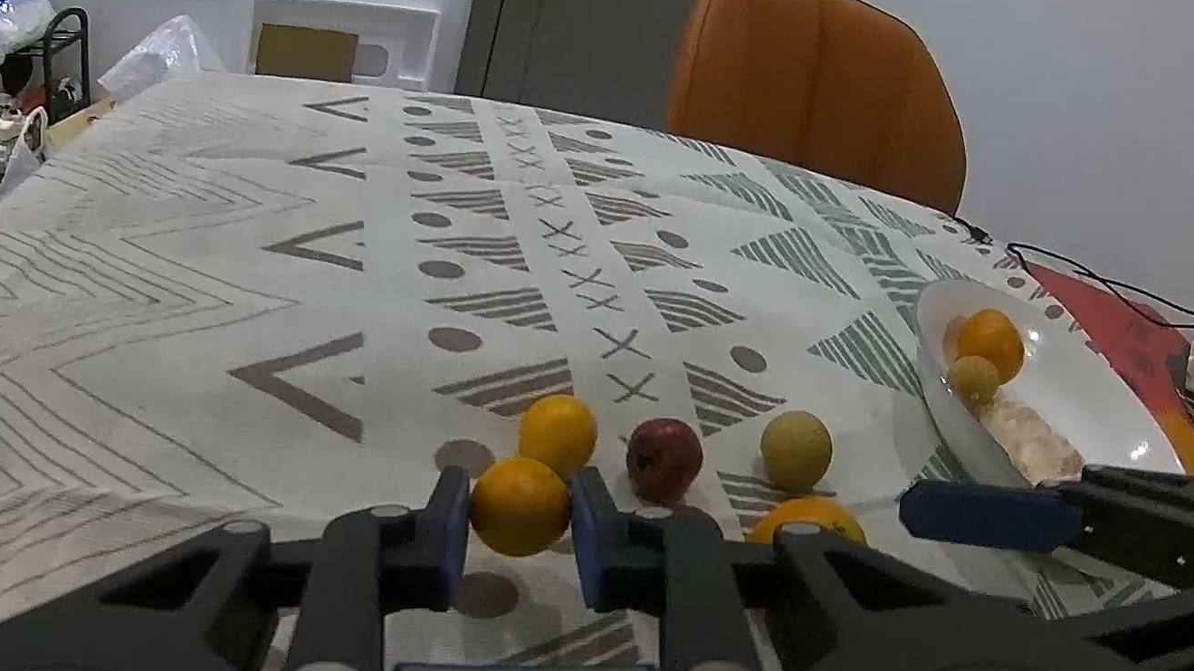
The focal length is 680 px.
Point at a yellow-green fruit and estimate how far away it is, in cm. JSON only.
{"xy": [794, 439], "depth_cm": 21.4}
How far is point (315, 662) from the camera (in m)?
0.062
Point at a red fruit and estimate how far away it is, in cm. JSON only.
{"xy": [663, 452], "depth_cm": 19.9}
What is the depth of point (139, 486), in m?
0.160
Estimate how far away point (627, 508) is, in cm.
20.0
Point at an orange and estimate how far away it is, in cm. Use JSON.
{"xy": [518, 501], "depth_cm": 14.5}
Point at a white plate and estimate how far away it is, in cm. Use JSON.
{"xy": [1065, 382], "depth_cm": 30.1}
